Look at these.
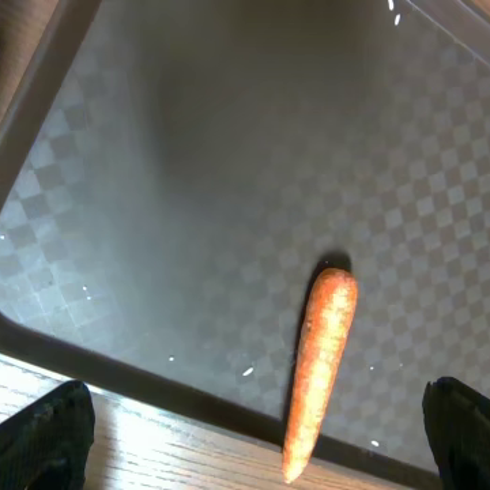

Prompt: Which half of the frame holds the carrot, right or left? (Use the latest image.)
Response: Right.

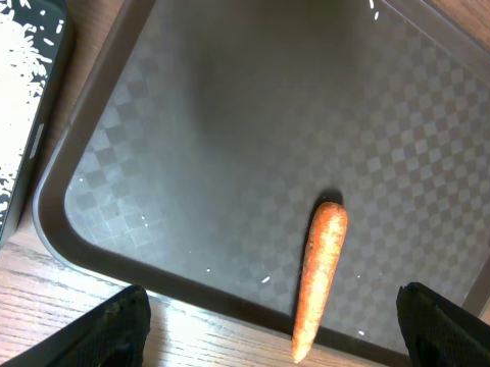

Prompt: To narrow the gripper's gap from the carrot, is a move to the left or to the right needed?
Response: Right.

